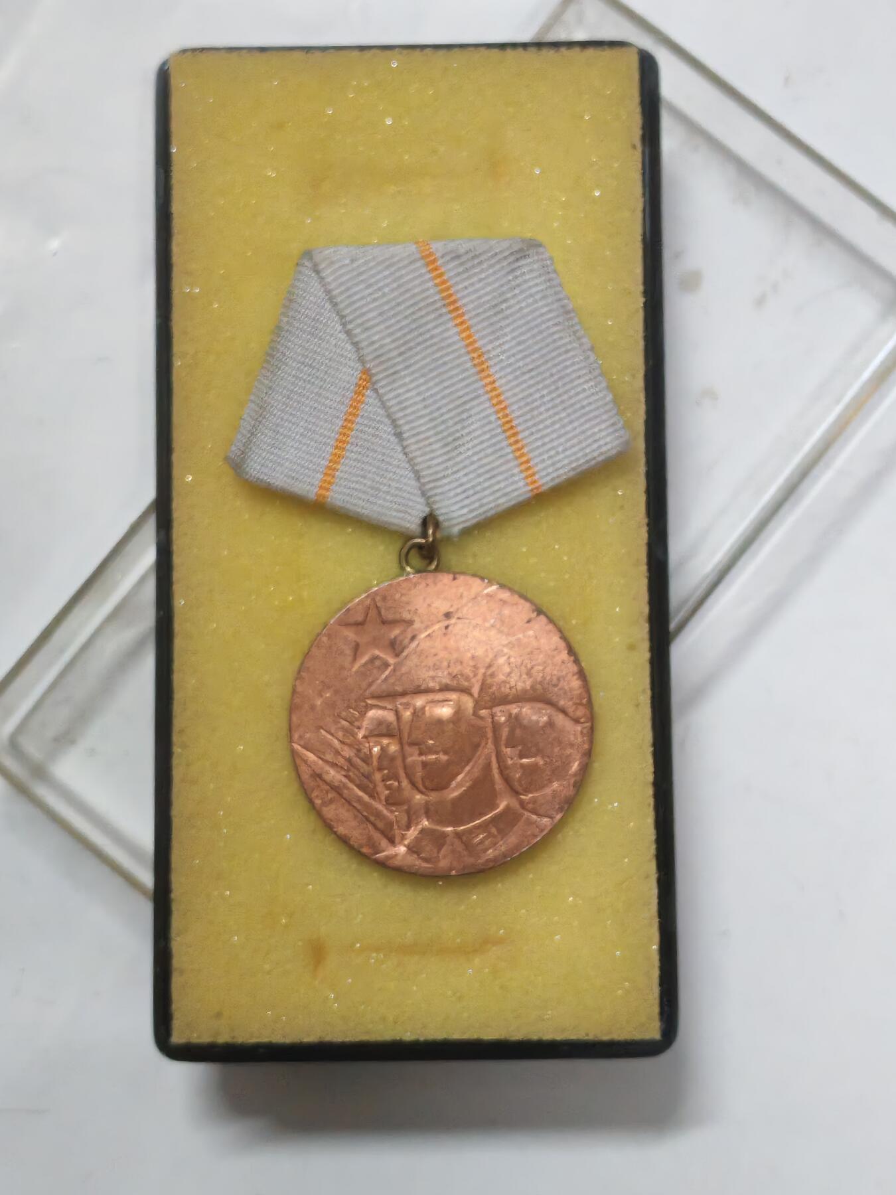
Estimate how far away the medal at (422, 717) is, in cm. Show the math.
Opposite edges: (330, 620), (551, 829)
Physical size ≈ 3.6 cm
Apparent size = √((551 − 330)² + (829 − 620)²) = 304 px
Focal length ≈ 2340 px
Depth = focal length × physical size / apparent size = 2340 × 3.6 / 304 = 27.7 cm
